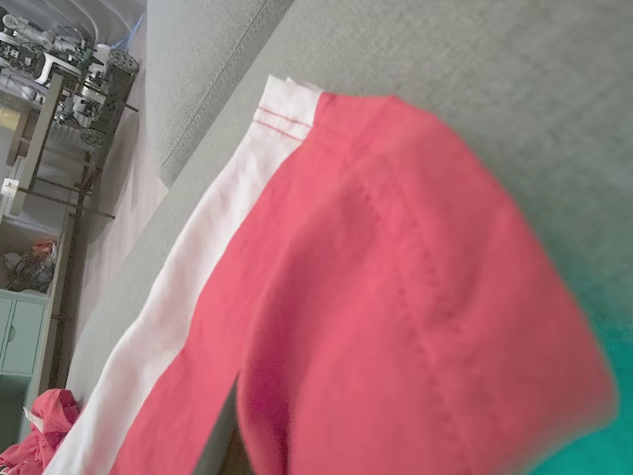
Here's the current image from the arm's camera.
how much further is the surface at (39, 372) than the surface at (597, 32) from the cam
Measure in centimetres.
167.0cm
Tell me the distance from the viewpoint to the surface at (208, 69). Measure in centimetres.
43.5cm
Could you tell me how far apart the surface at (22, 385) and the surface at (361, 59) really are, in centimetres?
228.6cm
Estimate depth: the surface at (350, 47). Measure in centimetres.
17.5cm
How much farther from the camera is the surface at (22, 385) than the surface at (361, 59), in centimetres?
157.4cm
